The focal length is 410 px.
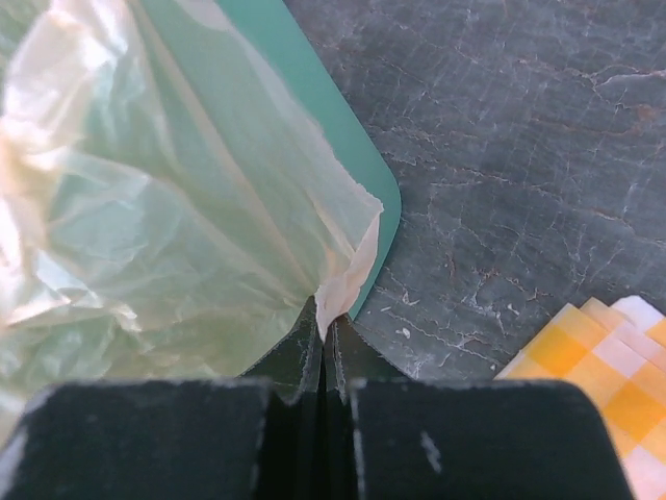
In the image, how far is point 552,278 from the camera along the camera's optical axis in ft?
0.888

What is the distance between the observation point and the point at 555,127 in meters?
0.282

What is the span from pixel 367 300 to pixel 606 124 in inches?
8.05

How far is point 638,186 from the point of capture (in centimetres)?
25.8

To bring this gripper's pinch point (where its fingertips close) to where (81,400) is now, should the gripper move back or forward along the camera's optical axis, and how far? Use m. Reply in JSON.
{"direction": "back", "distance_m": 0.116}

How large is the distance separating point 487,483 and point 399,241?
0.290m

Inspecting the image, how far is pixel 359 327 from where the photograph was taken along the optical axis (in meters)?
0.318

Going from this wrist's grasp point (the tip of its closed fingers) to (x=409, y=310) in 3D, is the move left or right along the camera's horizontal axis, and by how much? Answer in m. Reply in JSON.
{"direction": "right", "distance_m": 0.061}

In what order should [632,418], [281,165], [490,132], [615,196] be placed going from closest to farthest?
[281,165] → [632,418] → [615,196] → [490,132]

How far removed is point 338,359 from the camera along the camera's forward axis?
0.090m

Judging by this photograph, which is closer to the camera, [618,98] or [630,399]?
[630,399]

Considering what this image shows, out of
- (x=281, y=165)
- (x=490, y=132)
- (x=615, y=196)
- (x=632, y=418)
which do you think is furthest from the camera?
(x=490, y=132)

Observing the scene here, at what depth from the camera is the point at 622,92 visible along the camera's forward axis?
0.881 ft

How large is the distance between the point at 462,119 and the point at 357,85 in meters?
0.096

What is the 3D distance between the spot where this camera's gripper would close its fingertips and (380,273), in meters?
0.174

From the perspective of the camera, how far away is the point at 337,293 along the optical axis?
14.0 cm

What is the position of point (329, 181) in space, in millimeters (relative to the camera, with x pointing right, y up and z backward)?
(-1, 27, -161)

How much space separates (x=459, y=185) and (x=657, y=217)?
123 mm

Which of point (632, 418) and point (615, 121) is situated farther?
point (615, 121)

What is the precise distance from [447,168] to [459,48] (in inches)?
3.82

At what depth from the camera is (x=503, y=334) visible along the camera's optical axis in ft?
0.911

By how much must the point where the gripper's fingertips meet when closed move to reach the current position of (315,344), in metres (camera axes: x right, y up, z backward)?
(-0.002, -0.002, 0.048)

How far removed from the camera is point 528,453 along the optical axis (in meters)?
0.030

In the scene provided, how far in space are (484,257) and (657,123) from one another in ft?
0.447

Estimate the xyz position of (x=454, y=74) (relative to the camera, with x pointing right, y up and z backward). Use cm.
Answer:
(9.6, 13.8, -31.5)

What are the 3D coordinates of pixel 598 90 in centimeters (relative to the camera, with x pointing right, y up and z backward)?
(18.3, 11.0, -27.4)

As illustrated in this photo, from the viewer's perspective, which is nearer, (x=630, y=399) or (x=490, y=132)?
(x=630, y=399)
